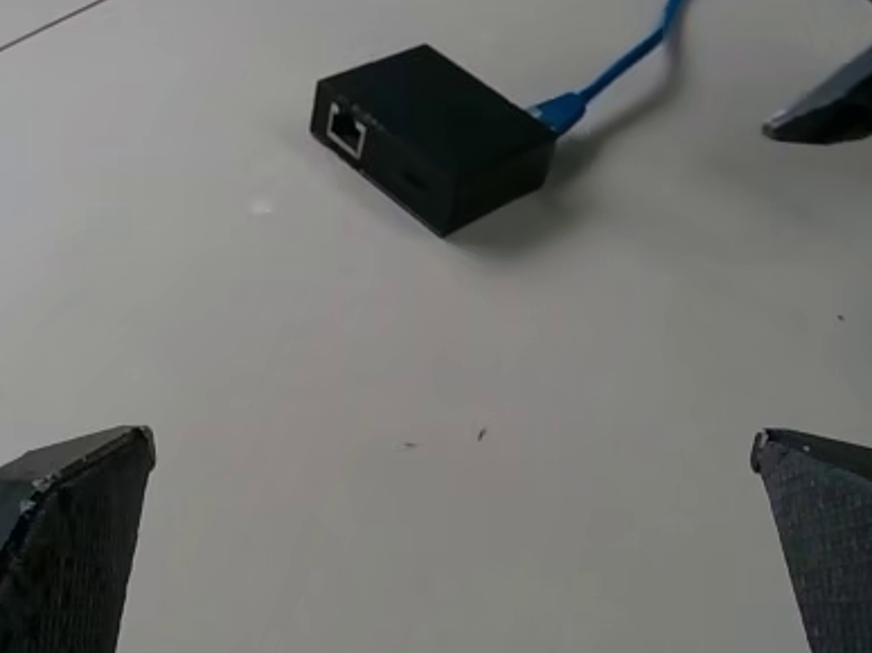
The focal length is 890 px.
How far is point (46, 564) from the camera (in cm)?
7.2
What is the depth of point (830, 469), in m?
0.087
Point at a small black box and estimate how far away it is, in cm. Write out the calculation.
Position in the image: (442, 140)
Opposite edges: (353, 70), (513, 197)
Size in the image = sqrt((513 - 353)^2 + (197 - 70)^2) = 204 px
True size ≈ 6.3 cm
Depth = focal length * true size / size in the image = 890 * 6.3 / 204 = 27.5 cm
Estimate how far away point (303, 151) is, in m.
0.261
